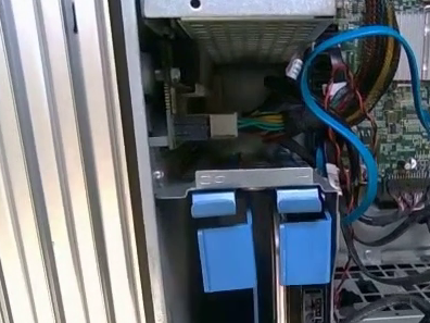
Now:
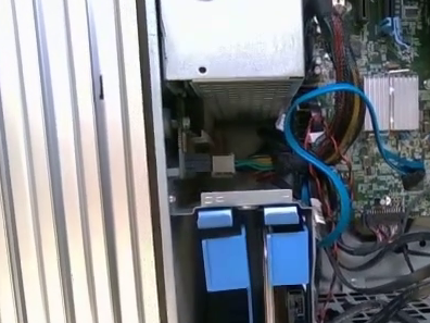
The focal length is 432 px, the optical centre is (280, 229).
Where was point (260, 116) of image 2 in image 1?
[267, 60]
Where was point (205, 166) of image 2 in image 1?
[202, 133]
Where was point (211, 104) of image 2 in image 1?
[207, 47]
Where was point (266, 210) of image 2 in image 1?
[279, 194]
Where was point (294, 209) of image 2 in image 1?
[315, 193]
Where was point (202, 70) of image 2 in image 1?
[195, 3]
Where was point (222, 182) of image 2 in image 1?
[220, 144]
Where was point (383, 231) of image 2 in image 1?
[406, 199]
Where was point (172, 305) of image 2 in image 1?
[160, 312]
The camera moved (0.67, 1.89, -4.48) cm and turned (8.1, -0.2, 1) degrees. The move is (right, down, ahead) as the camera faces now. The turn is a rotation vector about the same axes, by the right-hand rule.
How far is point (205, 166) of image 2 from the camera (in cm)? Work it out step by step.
In image 1: (202, 133)
Lens distortion: small
Without the rotation = (202, 133) rotated by (-8.1, 0.2, -1) degrees = (204, 197)
Disparity in y = 197 - 166 = 31 px
Pixels from centre = 197 - 229 = -32 px
Depth = (focal length * move down - pixels from centre * move ahead) / disparity = (432 * 1.89 - (-32) * (-4.48)) / 31 = (816.48 - 143.36) / 31 = 673.12 / 31 = 21.7 cm
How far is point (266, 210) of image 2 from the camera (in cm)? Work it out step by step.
In image 1: (279, 194)
Lens distortion: small
Without the rotation = (279, 194) rotated by (-8.1, 0.2, -1) degrees = (280, 255)
Disparity in y = 255 - 210 = 45 px
Pixels from centre = 255 - 229 = 26 px
Depth = (focal length * move down - pixels from centre * move ahead) / disparity = (432 * 1.89 - 26 * (-4.48)) / 45 = (816.48 - (-116.48)) / 45 = 932.96 / 45 = 20.7 cm
